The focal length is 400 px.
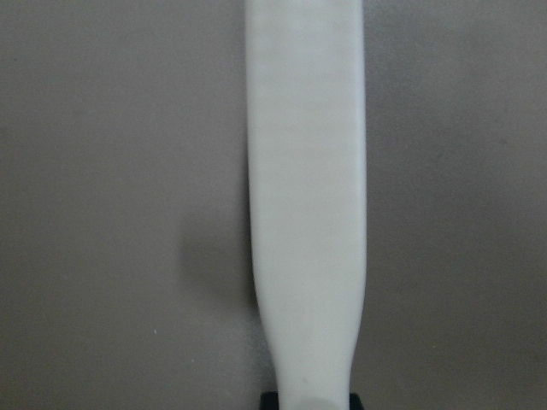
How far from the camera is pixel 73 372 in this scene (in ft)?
0.717

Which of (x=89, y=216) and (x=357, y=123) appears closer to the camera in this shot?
(x=357, y=123)

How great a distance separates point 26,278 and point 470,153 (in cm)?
25.1

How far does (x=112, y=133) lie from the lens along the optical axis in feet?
0.713

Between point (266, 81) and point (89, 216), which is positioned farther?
point (89, 216)

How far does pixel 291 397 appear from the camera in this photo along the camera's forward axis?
4.96 inches

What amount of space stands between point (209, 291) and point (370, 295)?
86 mm

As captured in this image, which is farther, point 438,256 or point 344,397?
point 438,256

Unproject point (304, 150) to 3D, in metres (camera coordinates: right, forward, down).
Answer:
(0.009, 0.124, -0.017)

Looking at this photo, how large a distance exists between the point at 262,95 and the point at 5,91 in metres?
0.178

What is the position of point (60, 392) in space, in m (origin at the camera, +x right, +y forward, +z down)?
(-0.119, 0.219, 0.105)

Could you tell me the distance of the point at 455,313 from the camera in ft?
0.675

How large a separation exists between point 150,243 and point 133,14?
12.7 cm

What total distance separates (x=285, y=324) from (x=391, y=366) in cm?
11.1

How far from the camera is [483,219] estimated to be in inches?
8.08

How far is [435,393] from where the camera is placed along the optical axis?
0.206 meters

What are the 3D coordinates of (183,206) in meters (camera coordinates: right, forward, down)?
(-0.050, 0.215, 0.001)

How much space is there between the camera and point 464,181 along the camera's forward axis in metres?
0.206

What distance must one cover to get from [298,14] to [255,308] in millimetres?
147

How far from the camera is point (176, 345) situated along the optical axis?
8.45 inches

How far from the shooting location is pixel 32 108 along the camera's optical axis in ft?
0.722
